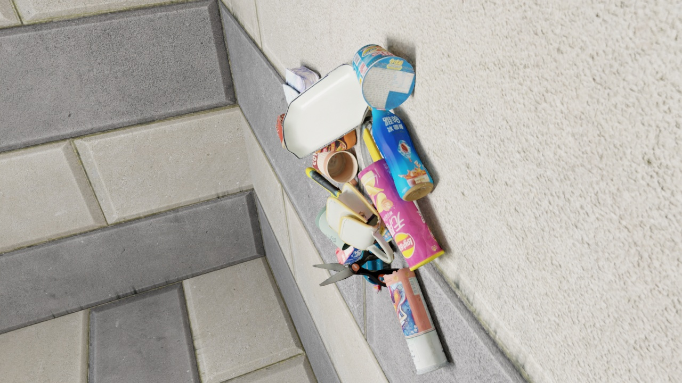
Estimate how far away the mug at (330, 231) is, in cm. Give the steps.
Edge pixels: (320, 211), (344, 250)
Physical size parallel to the image plane ≈ 11.7 cm
Apparent size = √((344 − 320)² + (250 − 211)²) = 46 px
Focal length ≈ 490 px
Distance from the camera = focal length × physical size ÷ apparent size = 490 × 11.7 ÷ 46 = 124.6 cm
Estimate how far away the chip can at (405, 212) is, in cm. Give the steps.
Edge pixels: (371, 163), (428, 262)
Physical size parallel to the image plane ≈ 21.7 cm
Apparent size = √((428 − 371)² + (262 − 163)²) = 114 px
Distance from the camera = focal length × physical size ÷ apparent size = 490 × 21.7 ÷ 114 = 93.3 cm
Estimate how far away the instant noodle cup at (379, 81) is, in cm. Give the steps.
Edge pixels: (380, 46), (380, 110)
Physical size parallel to the image plane ≈ 11.5 cm
Apparent size = 110 − 46 = 64 px
Distance from the camera = focal length × physical size ÷ apparent size = 490 × 11.5 ÷ 64 = 88.0 cm
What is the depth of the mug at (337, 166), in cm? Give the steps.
Edge pixels: (315, 168), (358, 168)
Physical size parallel to the image plane ≈ 11.1 cm
Apparent size = 358 − 315 = 43 px
Distance from the camera = focal length × physical size ÷ apparent size = 490 × 11.1 ÷ 43 = 126.5 cm
